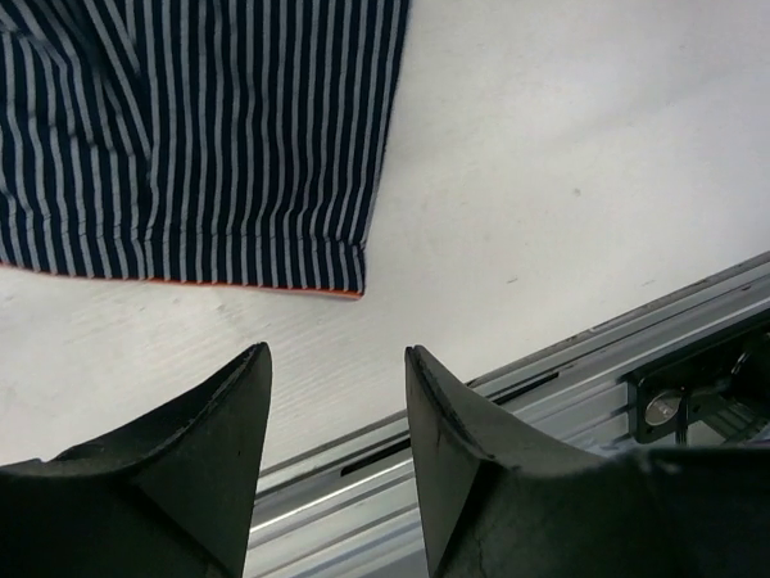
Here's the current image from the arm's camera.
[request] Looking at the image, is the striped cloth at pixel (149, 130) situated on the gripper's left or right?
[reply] left
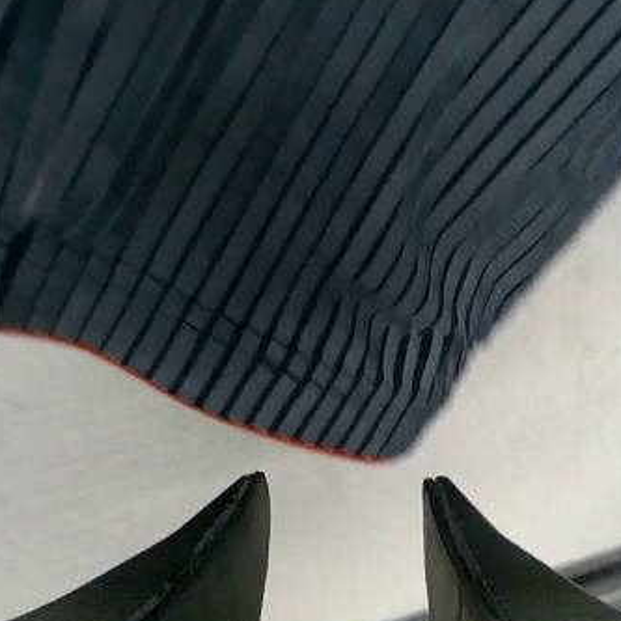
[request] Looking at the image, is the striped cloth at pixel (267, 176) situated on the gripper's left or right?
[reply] left
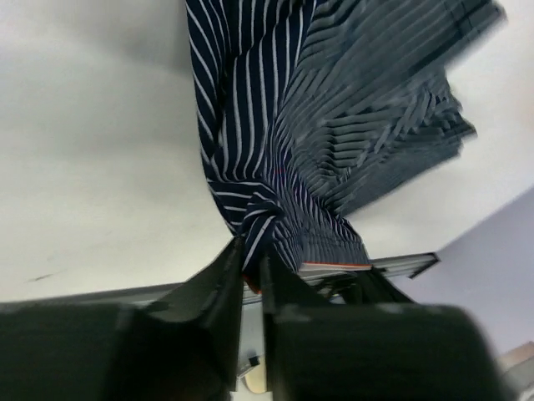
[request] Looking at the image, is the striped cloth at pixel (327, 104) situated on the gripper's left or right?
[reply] right
